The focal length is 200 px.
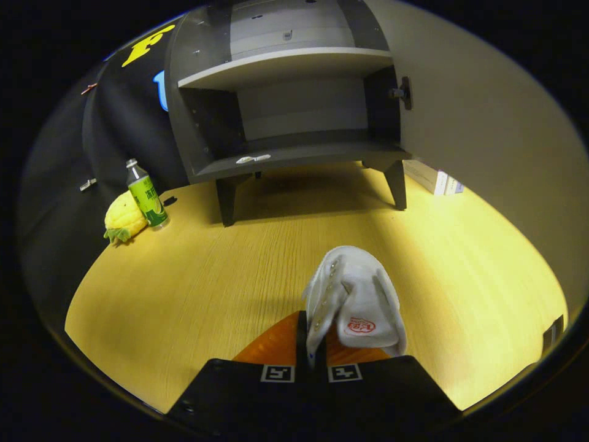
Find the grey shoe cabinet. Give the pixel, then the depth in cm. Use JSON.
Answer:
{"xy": [288, 110], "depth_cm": 46.7}

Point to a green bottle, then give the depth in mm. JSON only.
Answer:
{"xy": [146, 195], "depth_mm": 362}

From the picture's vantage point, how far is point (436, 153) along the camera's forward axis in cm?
17.1

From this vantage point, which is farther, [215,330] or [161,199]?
[161,199]

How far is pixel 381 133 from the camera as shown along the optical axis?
1.192 ft

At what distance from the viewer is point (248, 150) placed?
14.76 inches

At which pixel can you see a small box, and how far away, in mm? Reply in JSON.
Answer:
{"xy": [435, 179], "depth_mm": 344}

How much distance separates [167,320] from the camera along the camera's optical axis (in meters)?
0.196

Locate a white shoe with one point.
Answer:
[354, 301]

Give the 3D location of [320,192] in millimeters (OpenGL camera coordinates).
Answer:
(55, 71, -427)

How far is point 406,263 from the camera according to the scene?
23.0cm

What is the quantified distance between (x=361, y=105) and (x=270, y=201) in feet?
1.265

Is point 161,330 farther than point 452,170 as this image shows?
Yes

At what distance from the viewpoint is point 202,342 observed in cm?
17.0

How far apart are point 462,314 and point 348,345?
0.178 meters

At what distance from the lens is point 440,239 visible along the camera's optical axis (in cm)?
25.4

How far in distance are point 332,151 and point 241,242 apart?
0.700ft

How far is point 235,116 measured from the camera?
437 millimetres

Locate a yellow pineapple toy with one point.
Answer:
[124,216]

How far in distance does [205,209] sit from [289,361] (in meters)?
0.439

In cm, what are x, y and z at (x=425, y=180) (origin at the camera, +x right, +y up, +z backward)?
(29.7, 11.2, -38.3)

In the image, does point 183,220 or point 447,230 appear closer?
point 447,230
